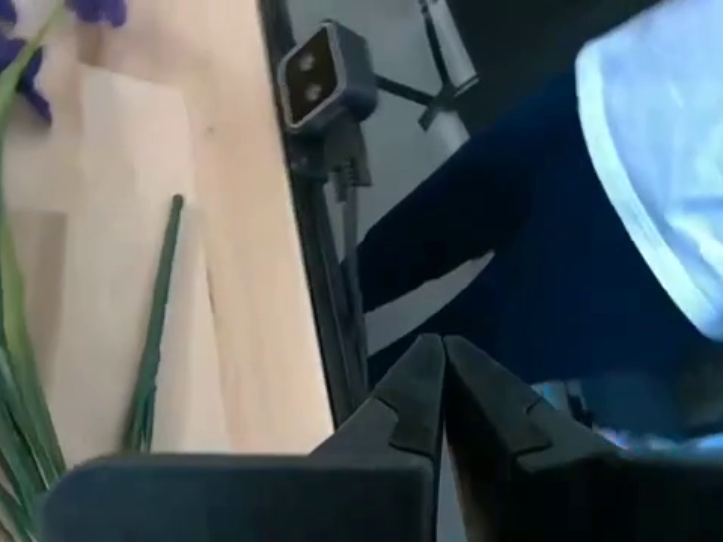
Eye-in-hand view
Prompt: Where along the depth axis is the spot at pixel <164, 137>, counting from the camera, in millimetres?
Response: 227

Prompt: Checking: how far is the spot at pixel <294, 381> from my camera right now, in millimetres?
Response: 229

Prompt: How far does the camera sit from the spot at pixel <38, 172>, in millimetres?
Response: 190

Prompt: What's the depth of the spot at pixel <243, 350> in this frame, in millimetres?
Response: 218

Prompt: So how far away from us is the spot at pixel <73, 351> in this picture, in millimetres?
Response: 178

Prompt: Which is further off, the spot at pixel <330, 387> or the spot at pixel <339, 479>?
Response: spot at pixel <330, 387>

